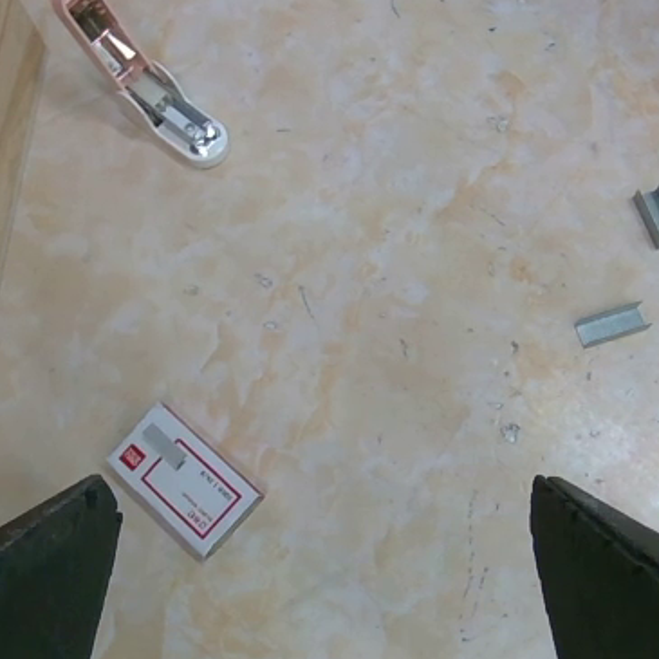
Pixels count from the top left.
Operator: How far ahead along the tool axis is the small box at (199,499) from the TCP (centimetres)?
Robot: 9.5 cm
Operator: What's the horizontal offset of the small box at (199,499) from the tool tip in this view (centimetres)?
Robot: Left by 5.7 cm
